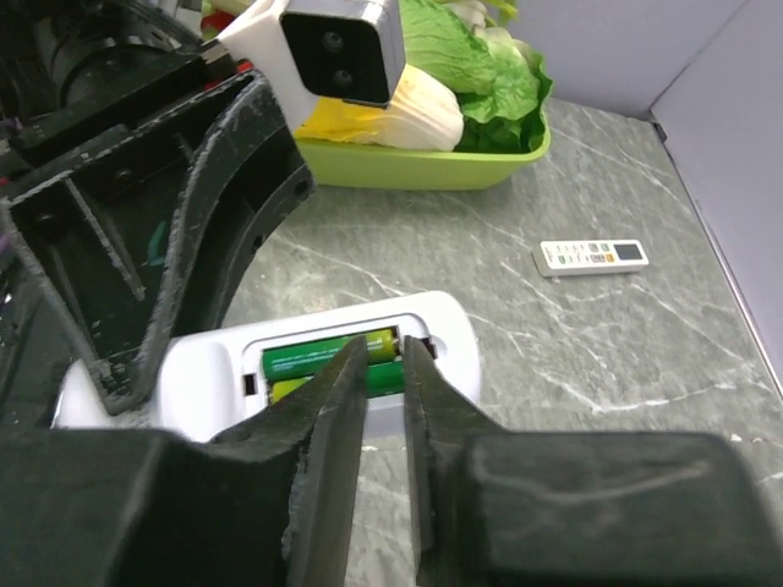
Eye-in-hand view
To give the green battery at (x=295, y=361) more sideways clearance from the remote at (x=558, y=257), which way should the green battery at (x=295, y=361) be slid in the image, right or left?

left

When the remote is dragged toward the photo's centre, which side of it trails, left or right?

right

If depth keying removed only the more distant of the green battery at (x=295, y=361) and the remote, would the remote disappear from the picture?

yes

